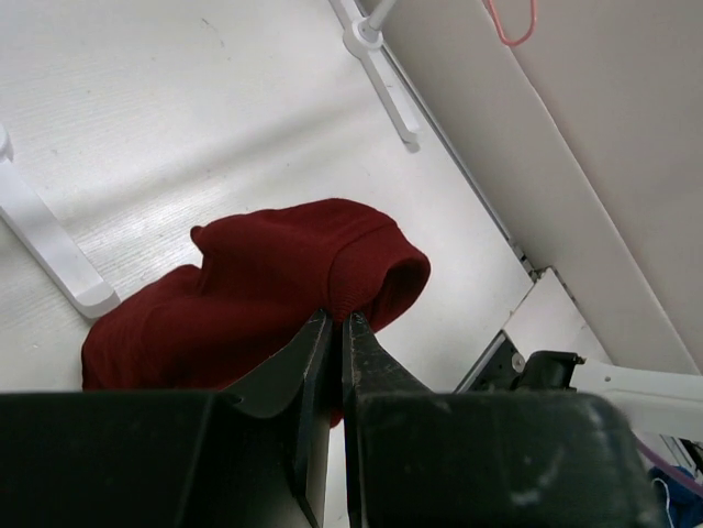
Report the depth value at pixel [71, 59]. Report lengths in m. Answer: approx. 0.440 metres
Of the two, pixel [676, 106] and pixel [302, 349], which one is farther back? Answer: pixel [676, 106]
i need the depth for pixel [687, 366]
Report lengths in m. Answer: approx. 0.705 metres
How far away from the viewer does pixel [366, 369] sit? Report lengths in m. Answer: approx. 0.091 metres
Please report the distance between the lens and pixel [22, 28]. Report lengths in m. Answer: approx. 0.424 metres
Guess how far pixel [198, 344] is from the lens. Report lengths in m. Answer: approx. 0.178 metres
